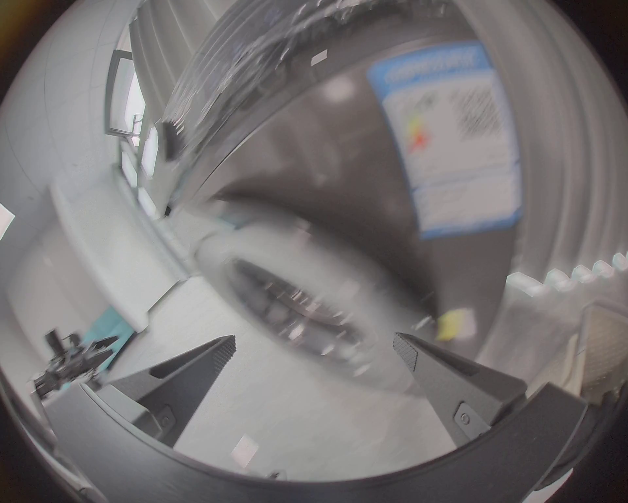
Prompt: Tell me the distance from the camera to the surface at (389,103).
Response: 6.9 centimeters

Prompt: Depth to the surface at (349,345), please.
Response: 32.8 centimeters

Prompt: what depth is the surface at (453,143) at
Response: 6.6 centimeters

Prompt: distance camera the surface at (409,131)
Response: 7.4 centimeters

Prompt: Estimate how far the surface at (453,143) lies from the surface at (409,131) in the physical scene.
Response: 2.5 centimeters

Prompt: When you look at this photo, can you tell me which of the two, the surface at (378,226) or the surface at (382,110), is positioned farther away from the camera that took it?
Response: The surface at (378,226)

Prompt: Estimate the true distance between the surface at (389,103) and the surface at (382,110).
Response: 0.6 centimeters

